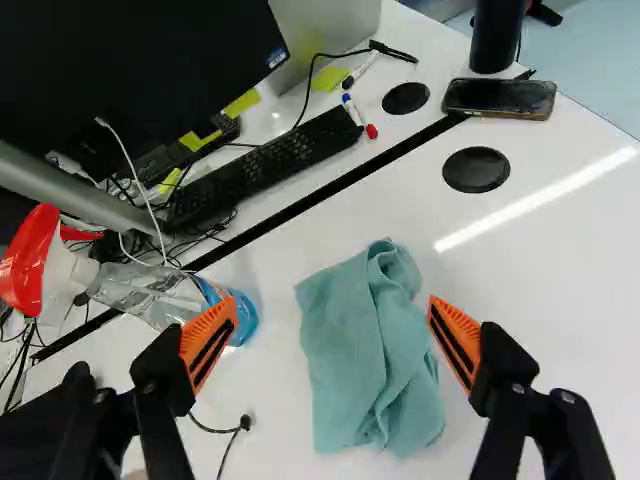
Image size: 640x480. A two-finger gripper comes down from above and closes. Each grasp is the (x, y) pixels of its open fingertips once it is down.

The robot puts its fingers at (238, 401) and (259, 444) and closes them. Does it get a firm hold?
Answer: Yes

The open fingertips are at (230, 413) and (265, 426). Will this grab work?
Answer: Yes

